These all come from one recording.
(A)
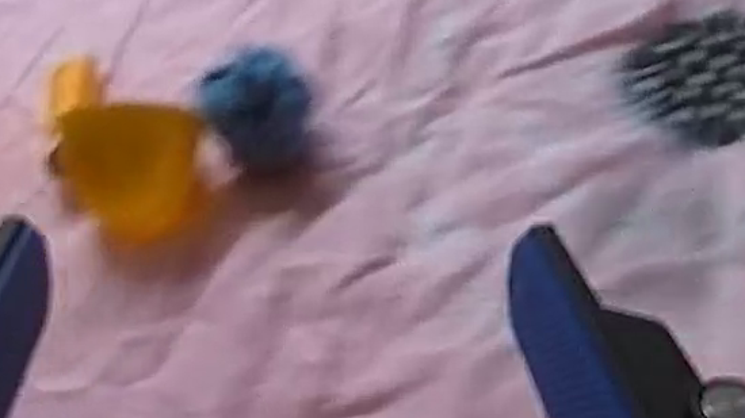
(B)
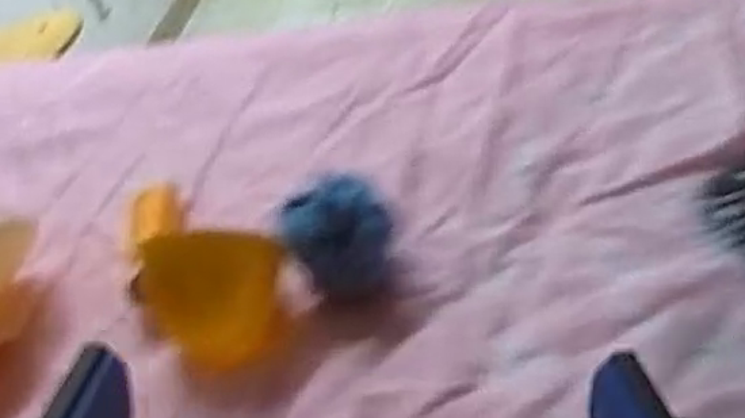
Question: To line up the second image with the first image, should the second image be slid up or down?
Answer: Up.

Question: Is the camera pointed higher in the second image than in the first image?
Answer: Yes.

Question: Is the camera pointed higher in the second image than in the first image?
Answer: Yes.

